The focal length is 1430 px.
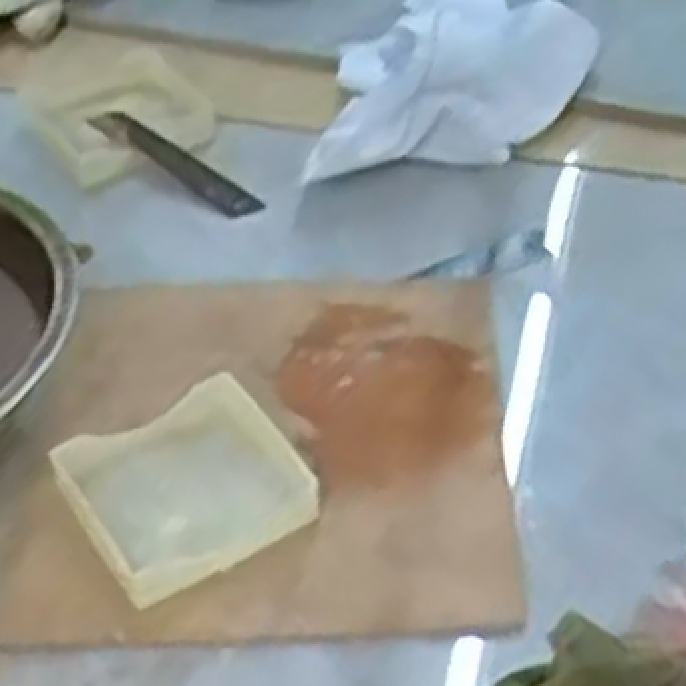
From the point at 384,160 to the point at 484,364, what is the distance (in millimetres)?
130

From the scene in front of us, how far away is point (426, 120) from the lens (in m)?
0.665

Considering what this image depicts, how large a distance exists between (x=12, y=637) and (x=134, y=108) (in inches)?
12.40

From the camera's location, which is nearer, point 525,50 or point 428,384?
point 428,384

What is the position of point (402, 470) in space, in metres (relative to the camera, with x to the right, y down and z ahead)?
(0.023, 0.048, 0.545)

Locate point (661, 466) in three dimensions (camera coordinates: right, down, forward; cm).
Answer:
(12.0, 4.7, 53.7)

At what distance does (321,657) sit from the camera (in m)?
0.488

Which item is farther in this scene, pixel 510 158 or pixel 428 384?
pixel 510 158

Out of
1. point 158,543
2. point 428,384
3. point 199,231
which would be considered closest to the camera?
point 158,543

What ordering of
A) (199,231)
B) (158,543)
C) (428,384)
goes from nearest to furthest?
(158,543)
(428,384)
(199,231)

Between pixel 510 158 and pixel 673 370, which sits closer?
pixel 673 370

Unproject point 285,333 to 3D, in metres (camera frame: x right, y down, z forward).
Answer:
(-0.024, -0.004, 0.598)

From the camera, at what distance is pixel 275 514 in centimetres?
52.2

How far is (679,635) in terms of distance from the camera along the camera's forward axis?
1.156 feet

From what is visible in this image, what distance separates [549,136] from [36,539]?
34.0 cm

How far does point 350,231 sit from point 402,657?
252 millimetres

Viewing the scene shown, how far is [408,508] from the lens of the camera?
20.95 inches

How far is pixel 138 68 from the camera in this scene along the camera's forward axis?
74.8 cm

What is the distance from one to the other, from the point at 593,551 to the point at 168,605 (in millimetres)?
153

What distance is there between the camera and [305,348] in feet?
1.952

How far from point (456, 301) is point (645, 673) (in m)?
0.296

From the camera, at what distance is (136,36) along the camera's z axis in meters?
0.782

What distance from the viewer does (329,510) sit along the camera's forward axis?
1.749 feet
